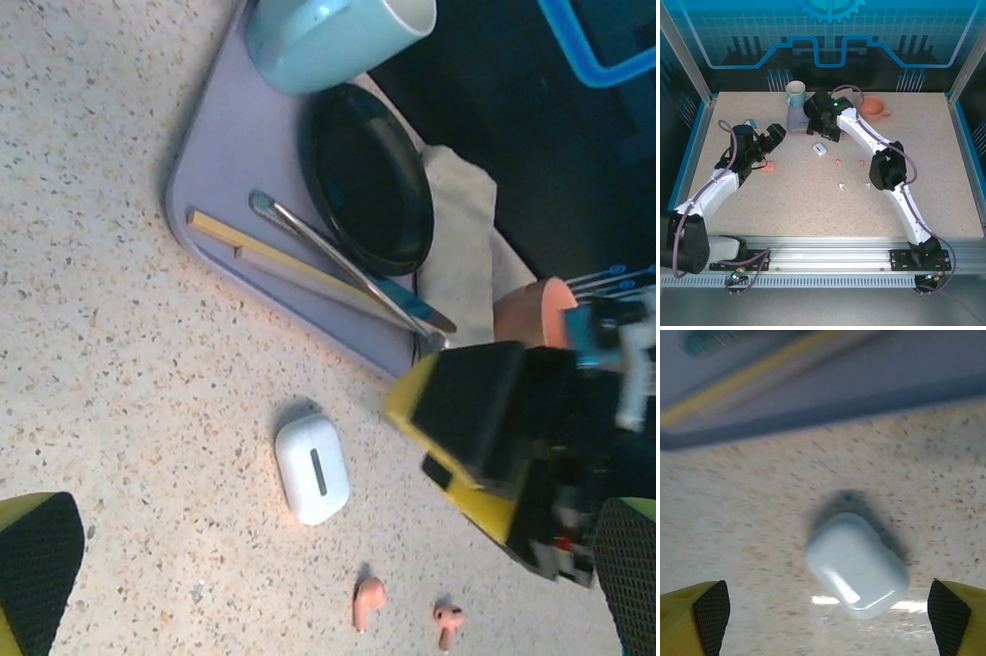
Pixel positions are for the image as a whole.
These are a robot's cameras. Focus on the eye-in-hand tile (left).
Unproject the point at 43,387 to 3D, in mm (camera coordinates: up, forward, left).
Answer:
(-25, 224, 120)

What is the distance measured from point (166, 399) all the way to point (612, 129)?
452 mm

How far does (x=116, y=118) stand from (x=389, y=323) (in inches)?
9.16

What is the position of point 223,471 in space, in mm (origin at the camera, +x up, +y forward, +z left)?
(-76, 281, 55)

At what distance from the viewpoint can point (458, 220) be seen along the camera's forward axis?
1.554 feet

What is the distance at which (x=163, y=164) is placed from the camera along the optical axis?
289 millimetres

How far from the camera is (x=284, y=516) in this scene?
305 mm

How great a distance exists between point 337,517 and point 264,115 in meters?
0.263

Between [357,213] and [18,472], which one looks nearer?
[18,472]

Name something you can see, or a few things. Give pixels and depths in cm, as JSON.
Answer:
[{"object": "black dish", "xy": [367, 178], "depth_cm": 40.6}, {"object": "spoon", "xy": [350, 260], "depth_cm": 36.9}]

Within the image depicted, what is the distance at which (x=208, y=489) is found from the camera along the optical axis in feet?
0.893

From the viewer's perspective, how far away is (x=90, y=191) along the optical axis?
255 mm

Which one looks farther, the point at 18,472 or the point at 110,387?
the point at 110,387

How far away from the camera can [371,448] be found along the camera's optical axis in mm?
372

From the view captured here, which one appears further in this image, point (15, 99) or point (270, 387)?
point (270, 387)

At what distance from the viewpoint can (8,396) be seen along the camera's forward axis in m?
0.213

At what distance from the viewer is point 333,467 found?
1.022 ft

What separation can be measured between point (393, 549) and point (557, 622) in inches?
11.35
